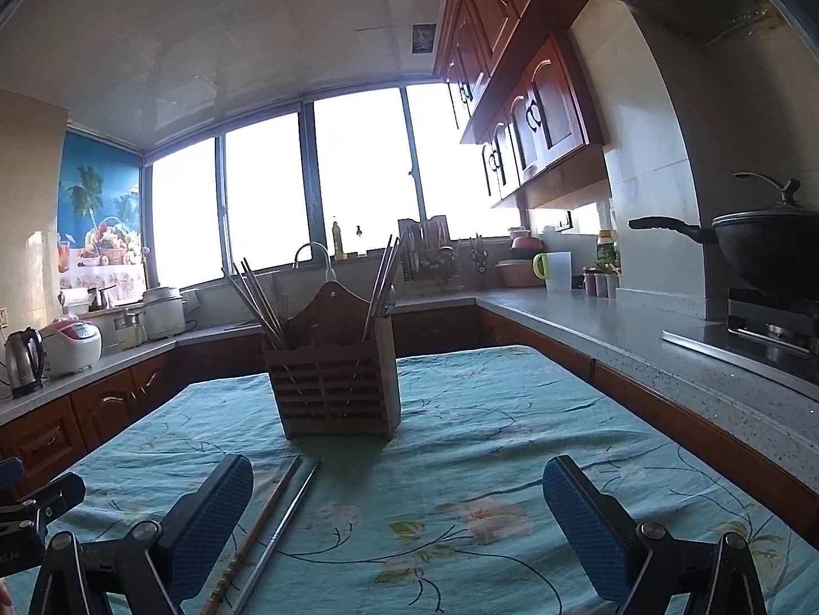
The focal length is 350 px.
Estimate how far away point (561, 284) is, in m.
1.24
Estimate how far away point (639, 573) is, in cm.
5.0
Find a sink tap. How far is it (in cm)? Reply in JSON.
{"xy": [330, 271], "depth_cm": 178.0}
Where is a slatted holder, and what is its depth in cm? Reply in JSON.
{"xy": [336, 384], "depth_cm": 38.8}
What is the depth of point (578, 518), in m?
0.08
